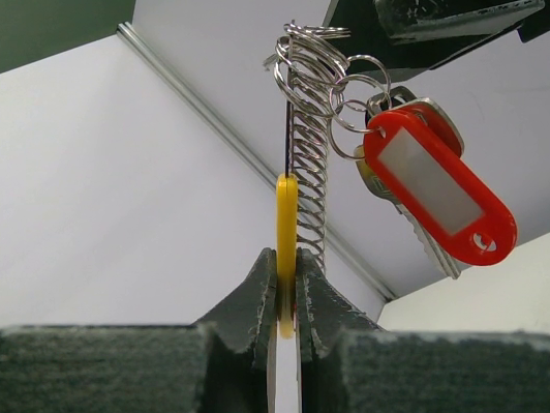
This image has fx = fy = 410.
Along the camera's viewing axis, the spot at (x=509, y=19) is 17 cm out.
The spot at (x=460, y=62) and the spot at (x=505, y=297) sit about 40 cm from each other.
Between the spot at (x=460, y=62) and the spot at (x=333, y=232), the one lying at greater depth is the spot at (x=333, y=232).
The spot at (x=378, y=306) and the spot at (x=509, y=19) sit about 92 cm from each other.
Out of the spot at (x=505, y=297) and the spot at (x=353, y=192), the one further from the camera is the spot at (x=353, y=192).
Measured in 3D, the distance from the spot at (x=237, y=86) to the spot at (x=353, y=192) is 36 cm.
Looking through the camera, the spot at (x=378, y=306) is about 101 cm away.
